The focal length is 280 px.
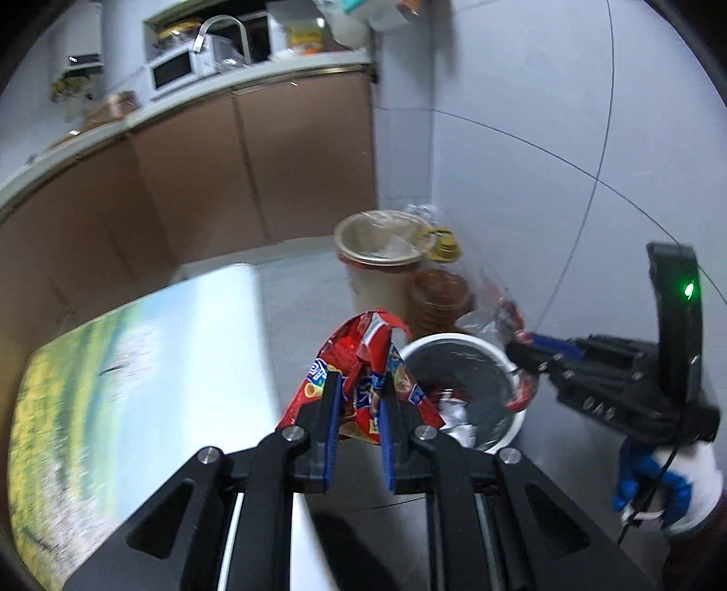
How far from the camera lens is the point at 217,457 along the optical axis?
60 millimetres

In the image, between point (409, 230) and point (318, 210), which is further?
point (318, 210)

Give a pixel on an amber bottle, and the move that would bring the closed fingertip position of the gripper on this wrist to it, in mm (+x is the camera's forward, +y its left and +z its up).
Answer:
(440, 295), offset (515, -192, 61)

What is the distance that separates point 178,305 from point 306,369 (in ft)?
1.641

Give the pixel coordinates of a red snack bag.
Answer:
(364, 358)

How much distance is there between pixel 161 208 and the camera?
2.827ft

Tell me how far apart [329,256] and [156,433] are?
1010mm

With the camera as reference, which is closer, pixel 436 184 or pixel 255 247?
pixel 436 184

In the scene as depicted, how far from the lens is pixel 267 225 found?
3.375ft

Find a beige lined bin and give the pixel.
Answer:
(376, 254)

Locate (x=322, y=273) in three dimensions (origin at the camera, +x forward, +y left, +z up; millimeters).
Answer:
(1070, 144, 126)

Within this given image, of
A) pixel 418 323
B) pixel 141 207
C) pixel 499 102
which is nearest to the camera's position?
pixel 499 102

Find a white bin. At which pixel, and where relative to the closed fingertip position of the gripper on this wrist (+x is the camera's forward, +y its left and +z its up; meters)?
[459, 341], offset (0.367, -0.187, -0.030)

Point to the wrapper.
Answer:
[495, 318]

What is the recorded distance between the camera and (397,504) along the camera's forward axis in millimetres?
501

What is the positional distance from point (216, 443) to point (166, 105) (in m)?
1.045

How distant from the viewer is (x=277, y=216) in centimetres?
101.0

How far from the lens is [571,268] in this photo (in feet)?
1.079

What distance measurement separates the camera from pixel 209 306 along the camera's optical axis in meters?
0.312

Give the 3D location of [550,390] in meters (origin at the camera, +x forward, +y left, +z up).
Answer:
(0.412, -0.351, -0.155)

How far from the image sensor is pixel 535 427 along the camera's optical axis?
0.453 m

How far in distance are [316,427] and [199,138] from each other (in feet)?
3.434
